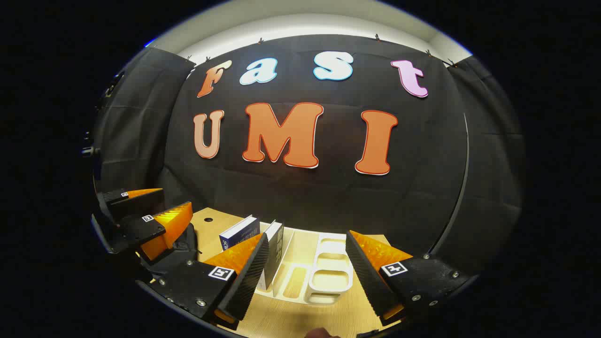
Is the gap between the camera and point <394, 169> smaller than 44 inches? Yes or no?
yes

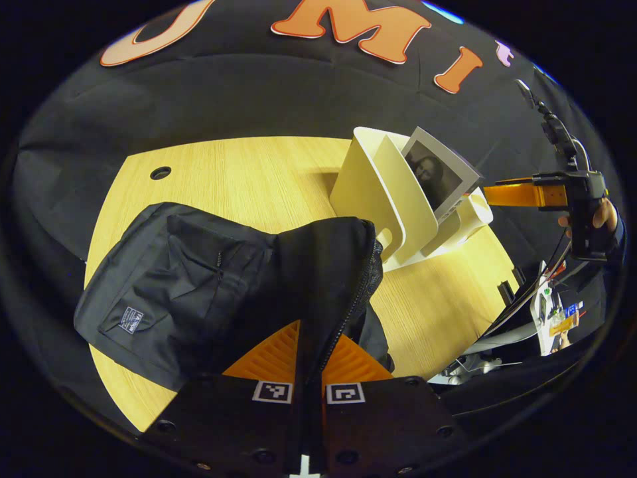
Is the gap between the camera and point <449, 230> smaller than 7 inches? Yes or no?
no

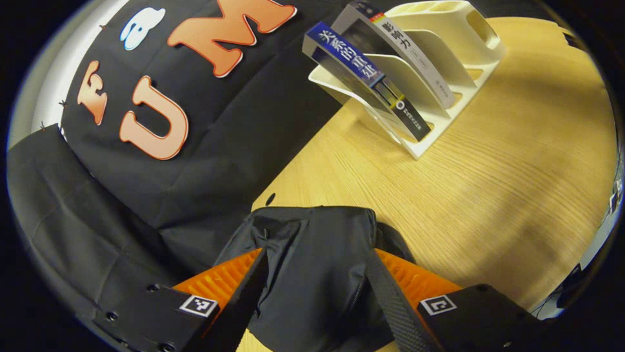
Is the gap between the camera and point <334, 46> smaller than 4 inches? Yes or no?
no

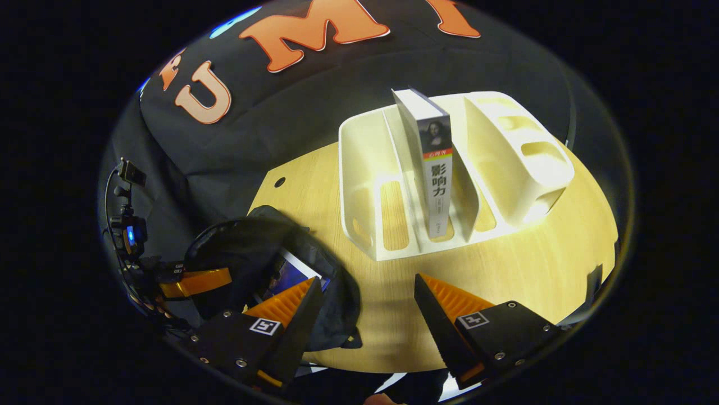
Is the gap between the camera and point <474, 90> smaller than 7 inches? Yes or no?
no

